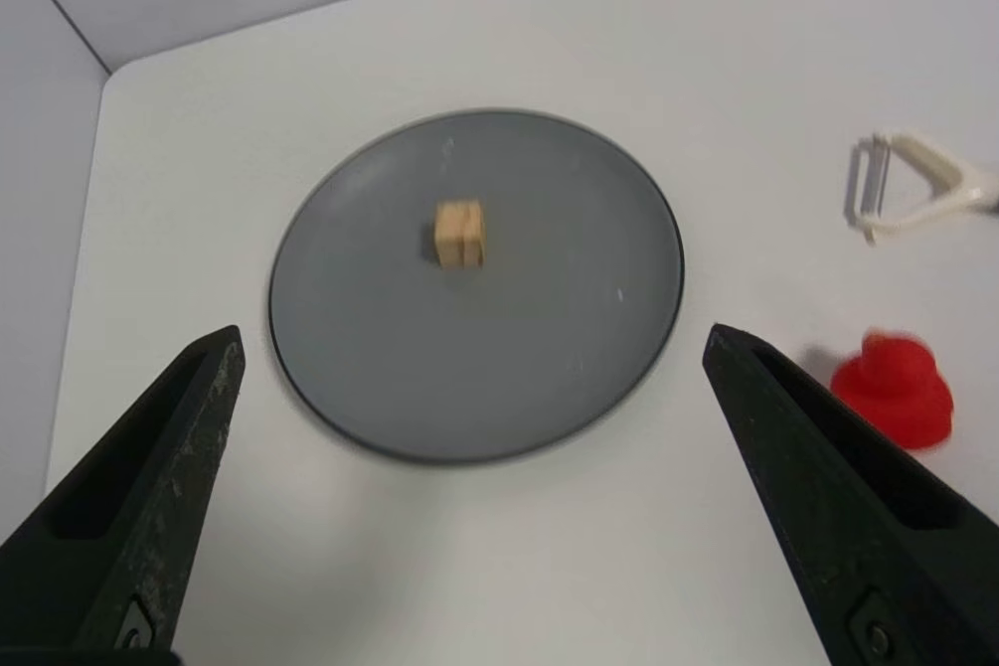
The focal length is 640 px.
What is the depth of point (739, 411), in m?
0.108
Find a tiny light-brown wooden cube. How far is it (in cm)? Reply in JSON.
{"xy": [460, 222], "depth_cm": 35.1}
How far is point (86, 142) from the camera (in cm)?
48.9
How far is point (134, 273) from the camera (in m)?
0.430
